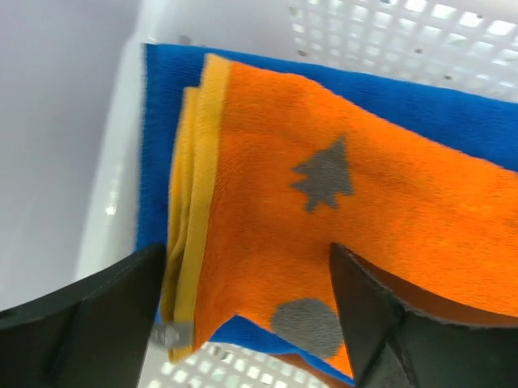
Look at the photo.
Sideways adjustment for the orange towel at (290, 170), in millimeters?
20 millimeters right, approximately.
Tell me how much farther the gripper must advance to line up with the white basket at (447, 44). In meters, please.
About 0.054 meters.
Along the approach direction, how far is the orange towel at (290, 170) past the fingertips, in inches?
The orange towel at (290, 170): 0.9 inches.
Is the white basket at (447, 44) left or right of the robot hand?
Right for the white basket at (447, 44).
